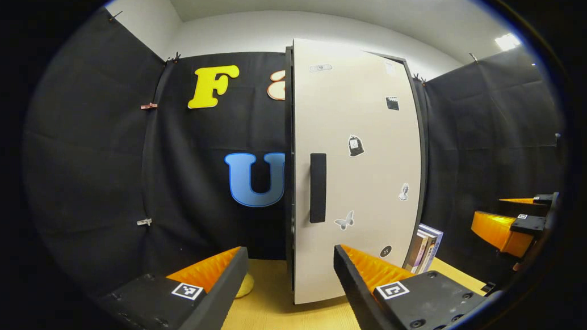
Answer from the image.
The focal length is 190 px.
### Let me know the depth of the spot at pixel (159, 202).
31.1 inches

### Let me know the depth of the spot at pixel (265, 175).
35.4 inches

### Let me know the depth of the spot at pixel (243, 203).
34.7 inches

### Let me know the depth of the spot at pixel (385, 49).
41.1 inches

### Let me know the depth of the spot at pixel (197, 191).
33.7 inches

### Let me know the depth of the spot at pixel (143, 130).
30.3 inches

